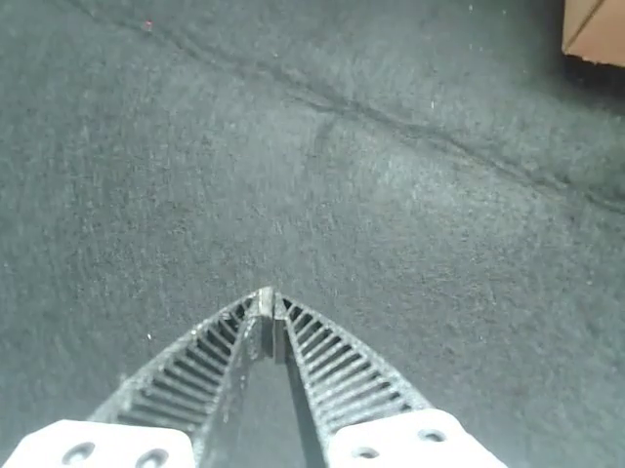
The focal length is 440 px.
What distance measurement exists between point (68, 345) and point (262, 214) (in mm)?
84

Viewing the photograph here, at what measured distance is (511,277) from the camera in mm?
170

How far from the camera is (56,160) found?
18.3cm

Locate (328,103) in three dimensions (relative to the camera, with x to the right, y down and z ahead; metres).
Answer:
(0.011, -0.055, 0.195)

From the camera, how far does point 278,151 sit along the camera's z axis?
187 millimetres

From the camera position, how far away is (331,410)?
83 mm

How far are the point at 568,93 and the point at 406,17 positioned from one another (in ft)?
0.261

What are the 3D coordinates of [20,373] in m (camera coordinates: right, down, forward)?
(-0.099, 0.051, 0.156)

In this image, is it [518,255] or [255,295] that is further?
[518,255]

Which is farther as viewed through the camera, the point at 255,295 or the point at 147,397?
the point at 255,295

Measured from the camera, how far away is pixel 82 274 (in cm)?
16.8

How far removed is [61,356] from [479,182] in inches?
6.78

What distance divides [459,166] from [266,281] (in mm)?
93

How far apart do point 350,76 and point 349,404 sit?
6.05 inches

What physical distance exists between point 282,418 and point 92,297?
8.2 cm

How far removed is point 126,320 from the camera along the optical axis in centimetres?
16.3

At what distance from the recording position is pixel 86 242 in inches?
6.78

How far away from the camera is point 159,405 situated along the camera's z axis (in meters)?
0.083

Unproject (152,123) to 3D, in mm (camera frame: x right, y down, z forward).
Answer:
(-64, -45, 190)

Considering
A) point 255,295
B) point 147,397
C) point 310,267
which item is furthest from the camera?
point 310,267

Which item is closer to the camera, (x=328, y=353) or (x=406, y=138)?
(x=328, y=353)

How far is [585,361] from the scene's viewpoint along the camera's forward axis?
0.160 meters

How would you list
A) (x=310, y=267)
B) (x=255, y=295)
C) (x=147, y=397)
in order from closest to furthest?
(x=147, y=397)
(x=255, y=295)
(x=310, y=267)
